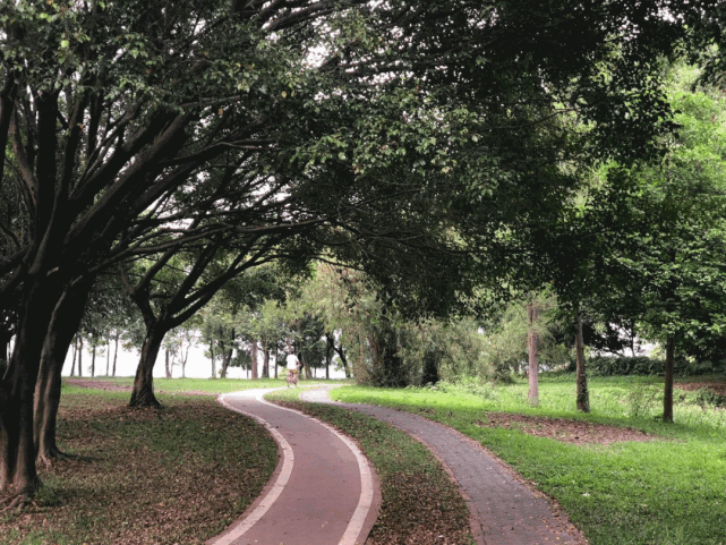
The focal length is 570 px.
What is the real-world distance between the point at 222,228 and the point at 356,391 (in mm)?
18047

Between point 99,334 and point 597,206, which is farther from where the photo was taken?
point 99,334

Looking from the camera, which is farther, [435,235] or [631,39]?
[435,235]

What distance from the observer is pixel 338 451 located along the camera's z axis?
1170cm

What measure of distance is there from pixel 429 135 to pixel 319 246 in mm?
8855

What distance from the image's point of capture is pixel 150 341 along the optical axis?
17.6m

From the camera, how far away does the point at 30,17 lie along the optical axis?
17.6ft

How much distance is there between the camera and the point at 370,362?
30.8 meters

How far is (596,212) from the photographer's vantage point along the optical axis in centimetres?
1034

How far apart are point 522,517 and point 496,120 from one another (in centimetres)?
592

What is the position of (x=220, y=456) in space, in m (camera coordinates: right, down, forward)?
(-2.73, 3.51, 10.98)

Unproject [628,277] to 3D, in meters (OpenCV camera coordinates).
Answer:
(4.98, 0.09, 10.78)

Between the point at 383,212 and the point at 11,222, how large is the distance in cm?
988

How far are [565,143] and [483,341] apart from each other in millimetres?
19045

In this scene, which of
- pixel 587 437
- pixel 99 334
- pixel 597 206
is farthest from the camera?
pixel 99 334

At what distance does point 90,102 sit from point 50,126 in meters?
1.42

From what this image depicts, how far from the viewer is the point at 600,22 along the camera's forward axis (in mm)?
7797

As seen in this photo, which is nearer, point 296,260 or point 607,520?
point 607,520

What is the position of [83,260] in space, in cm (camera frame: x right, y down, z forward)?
(-502, -22, 1030)

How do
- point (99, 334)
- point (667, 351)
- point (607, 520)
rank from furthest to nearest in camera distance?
point (99, 334), point (667, 351), point (607, 520)

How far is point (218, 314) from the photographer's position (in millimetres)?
45750

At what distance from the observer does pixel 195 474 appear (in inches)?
377

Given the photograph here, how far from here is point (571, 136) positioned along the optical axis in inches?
440
